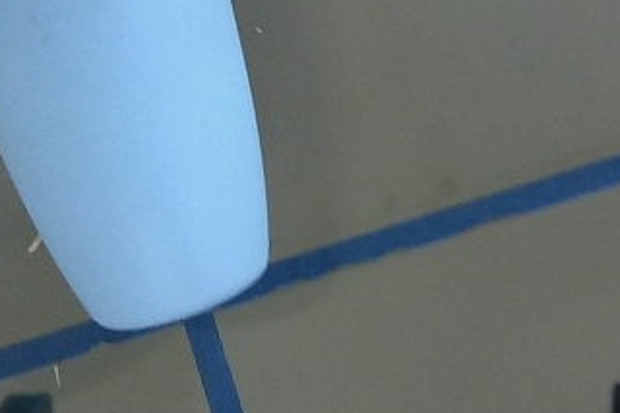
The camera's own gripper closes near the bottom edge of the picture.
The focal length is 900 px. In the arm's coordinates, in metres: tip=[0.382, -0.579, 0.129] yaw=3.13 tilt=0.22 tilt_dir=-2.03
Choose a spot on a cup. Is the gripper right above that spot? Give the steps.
Cup: pixel (93, 31)
Where the gripper would land: (263, 300)
Gap right in the image ≈ -0.047 m
Gap up in the image ≈ 0.076 m
Image right, in the arm's axes = (cos(yaw), sin(yaw)) = (cos(3.13), sin(3.13)) = (-1.000, 0.012)
Image up, in the arm's axes = (-sin(yaw), cos(yaw)) = (-0.012, -1.000)
Move = gap right · image right + gap up · image up = -0.047 · (-1.000, 0.012) + 0.076 · (-0.012, -1.000) = (0.046, -0.077) m
New position = tip + move = (0.382, -0.579) + (0.046, -0.077) = (0.428, -0.656) m
Length of the move = √(0.046² + (-0.077)²) = 0.090 m
Lined up (within 0.02 m)? 0.090 ≥ 0.02, so no
